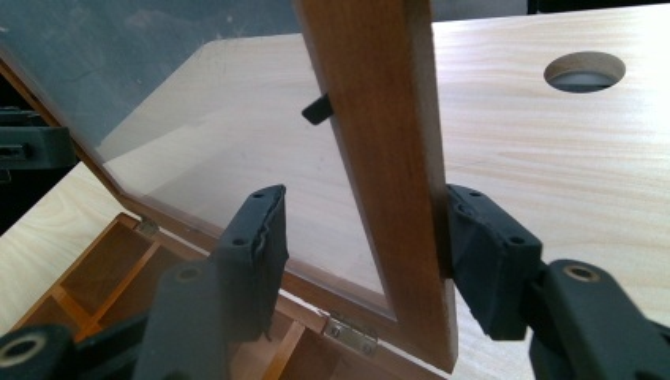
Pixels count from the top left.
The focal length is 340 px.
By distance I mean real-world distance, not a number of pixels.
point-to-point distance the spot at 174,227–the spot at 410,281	19 centimeters
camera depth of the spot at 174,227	23 centimeters
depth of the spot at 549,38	29 centimeters
